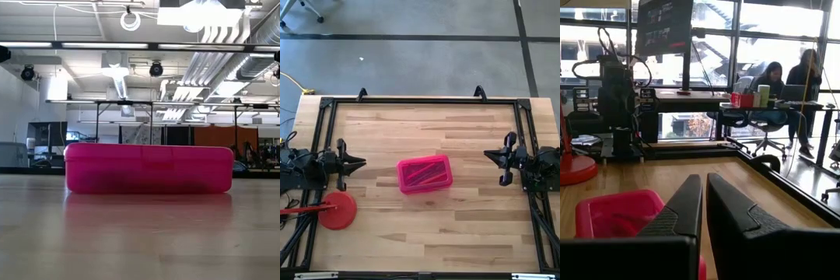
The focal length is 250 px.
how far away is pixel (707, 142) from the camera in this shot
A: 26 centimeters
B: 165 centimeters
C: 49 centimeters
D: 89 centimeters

D: 89 centimeters

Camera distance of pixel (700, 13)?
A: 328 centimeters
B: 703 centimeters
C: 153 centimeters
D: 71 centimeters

A: 328 centimeters

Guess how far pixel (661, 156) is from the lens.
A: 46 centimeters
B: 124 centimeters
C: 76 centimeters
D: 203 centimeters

C: 76 centimeters

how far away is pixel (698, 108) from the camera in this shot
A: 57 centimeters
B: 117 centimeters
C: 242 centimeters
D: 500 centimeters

B: 117 centimeters

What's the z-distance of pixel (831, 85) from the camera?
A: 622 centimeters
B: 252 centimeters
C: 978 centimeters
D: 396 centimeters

D: 396 centimeters

